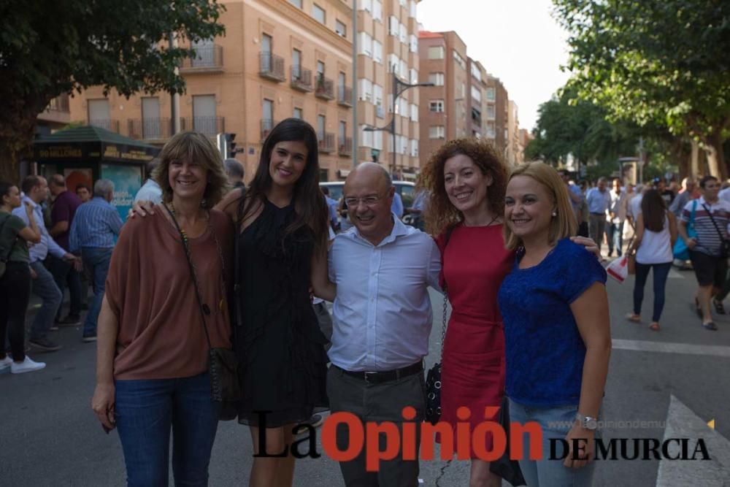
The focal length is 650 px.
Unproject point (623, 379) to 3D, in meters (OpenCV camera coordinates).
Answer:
(2.36, 1.24, 5.95)

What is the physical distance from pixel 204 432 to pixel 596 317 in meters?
1.59

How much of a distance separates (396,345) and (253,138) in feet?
94.4

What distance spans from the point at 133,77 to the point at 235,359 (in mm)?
11167

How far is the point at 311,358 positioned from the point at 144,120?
31.1 meters

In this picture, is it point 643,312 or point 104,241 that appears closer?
point 104,241

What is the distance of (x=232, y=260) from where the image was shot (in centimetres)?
278

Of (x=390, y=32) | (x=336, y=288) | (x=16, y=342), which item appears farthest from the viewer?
(x=390, y=32)

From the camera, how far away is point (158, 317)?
2.51m

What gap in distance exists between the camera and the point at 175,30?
12125 mm

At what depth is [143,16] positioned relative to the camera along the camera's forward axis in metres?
10.9

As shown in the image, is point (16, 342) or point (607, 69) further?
point (607, 69)

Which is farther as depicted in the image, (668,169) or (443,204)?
(668,169)

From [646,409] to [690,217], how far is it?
4.46 m

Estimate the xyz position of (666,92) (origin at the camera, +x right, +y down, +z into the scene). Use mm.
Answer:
(7383, -3696, 15914)

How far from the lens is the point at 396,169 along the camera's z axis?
45.1 meters

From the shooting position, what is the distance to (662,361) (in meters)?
6.64

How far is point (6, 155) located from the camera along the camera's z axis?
1105cm

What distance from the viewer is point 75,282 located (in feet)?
29.8

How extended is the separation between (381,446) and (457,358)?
48cm

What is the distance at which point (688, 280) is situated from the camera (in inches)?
500

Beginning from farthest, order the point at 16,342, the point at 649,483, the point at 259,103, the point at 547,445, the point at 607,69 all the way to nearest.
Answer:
1. the point at 259,103
2. the point at 607,69
3. the point at 16,342
4. the point at 649,483
5. the point at 547,445

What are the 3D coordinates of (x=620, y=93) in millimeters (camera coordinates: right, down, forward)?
(7208, -4216, 18328)
